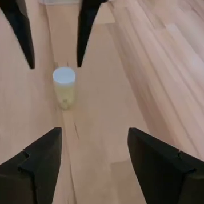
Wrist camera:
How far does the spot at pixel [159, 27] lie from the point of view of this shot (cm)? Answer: Approx. 39 centimetres.
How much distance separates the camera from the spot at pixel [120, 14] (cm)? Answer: Approx. 41 centimetres.
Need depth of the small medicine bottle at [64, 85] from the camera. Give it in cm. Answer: Approx. 22 centimetres.
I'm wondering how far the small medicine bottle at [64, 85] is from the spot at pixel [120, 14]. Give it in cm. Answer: Approx. 27 centimetres.
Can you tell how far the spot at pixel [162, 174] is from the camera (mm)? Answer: Approx. 74 millimetres.
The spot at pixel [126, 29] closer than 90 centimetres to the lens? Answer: Yes.
